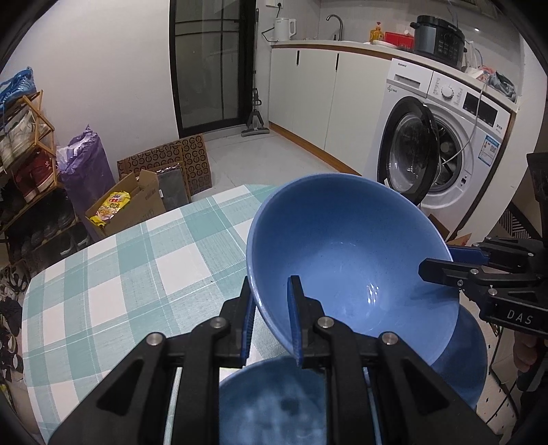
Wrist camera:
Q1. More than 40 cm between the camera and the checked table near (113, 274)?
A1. No.

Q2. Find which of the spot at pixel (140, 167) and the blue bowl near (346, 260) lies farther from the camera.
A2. The spot at pixel (140, 167).

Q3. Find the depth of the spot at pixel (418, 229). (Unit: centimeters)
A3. 17.7 cm.

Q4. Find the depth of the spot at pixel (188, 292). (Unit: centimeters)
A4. 26.8 cm.

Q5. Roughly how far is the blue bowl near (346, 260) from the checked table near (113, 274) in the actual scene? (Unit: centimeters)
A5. 34.9 cm.

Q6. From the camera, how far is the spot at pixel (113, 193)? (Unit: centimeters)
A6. 65.3 cm.

